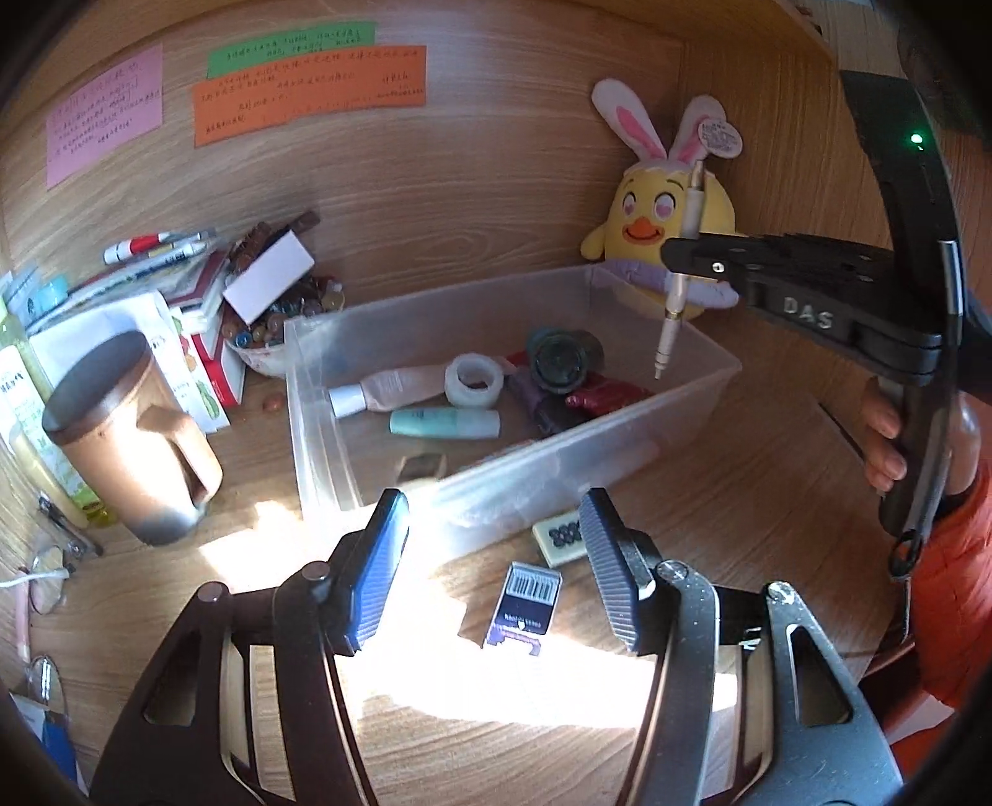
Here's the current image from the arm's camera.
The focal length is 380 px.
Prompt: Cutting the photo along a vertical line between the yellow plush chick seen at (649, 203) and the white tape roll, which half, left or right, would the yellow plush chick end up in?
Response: Right

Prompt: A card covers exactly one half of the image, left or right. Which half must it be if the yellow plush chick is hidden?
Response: Right

